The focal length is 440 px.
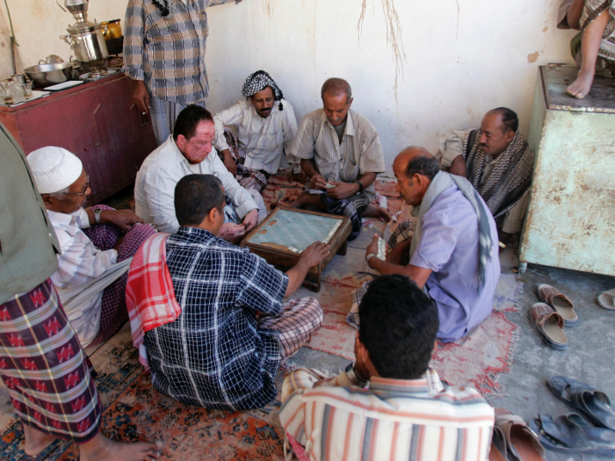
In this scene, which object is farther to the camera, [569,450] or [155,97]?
[155,97]

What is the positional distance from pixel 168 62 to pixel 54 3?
3168 millimetres

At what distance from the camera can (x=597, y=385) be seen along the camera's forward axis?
2205 mm

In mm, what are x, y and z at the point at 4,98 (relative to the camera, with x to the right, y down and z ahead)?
(-2416, -1052, 3514)

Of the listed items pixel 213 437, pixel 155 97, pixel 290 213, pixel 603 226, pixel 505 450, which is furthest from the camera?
pixel 155 97

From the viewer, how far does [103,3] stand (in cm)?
512

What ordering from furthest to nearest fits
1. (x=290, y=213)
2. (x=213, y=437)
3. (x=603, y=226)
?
(x=290, y=213), (x=603, y=226), (x=213, y=437)

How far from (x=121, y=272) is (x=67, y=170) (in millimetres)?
618

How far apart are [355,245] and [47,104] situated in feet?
9.08

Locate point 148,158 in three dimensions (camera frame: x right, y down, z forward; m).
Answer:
(-1.09, -0.49, 3.02)

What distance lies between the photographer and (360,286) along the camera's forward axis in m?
3.02

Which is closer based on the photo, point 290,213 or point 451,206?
point 451,206

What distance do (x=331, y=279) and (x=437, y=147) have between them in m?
1.93

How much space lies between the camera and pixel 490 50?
3670mm

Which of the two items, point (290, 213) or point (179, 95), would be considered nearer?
point (290, 213)

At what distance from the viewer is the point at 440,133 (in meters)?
4.14

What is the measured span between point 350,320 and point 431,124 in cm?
233

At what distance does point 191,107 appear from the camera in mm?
2926

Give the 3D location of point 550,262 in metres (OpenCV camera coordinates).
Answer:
(1.59, 0.21, 2.88)

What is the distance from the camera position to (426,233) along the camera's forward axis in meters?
2.19

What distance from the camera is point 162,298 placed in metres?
1.79

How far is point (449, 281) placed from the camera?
7.80 feet

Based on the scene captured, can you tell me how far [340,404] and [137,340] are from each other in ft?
4.22
